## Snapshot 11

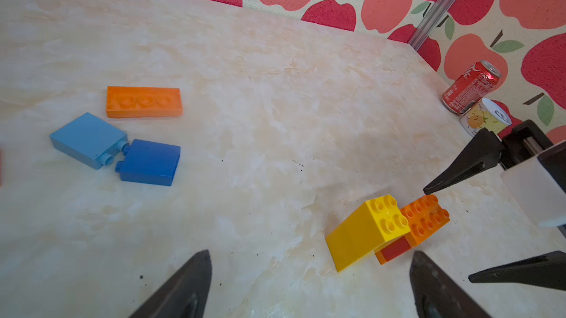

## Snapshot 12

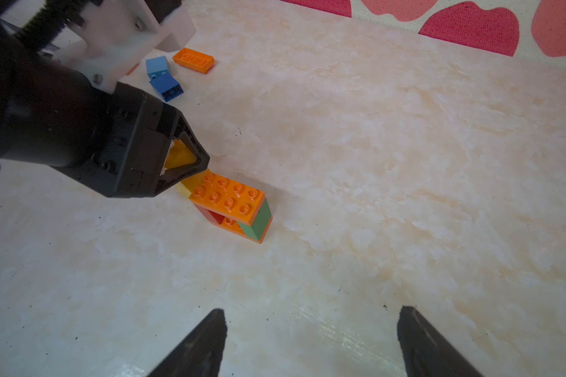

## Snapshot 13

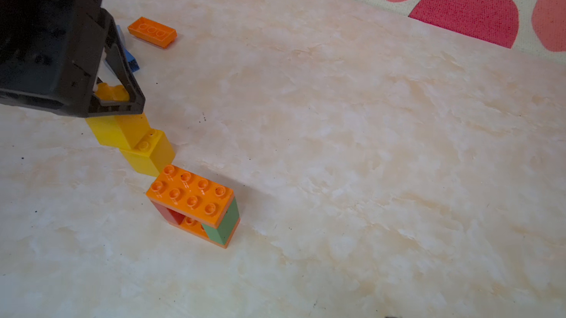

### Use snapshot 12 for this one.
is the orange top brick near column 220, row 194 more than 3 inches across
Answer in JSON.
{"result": false}

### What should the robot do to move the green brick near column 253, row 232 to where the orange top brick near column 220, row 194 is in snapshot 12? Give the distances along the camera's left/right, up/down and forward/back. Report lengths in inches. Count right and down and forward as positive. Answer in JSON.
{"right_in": -1.1, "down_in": -1.4, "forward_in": -0.4}

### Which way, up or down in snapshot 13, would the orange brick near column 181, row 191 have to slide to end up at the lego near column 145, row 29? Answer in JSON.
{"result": "up"}

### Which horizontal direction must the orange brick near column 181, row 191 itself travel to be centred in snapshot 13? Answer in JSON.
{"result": "right"}

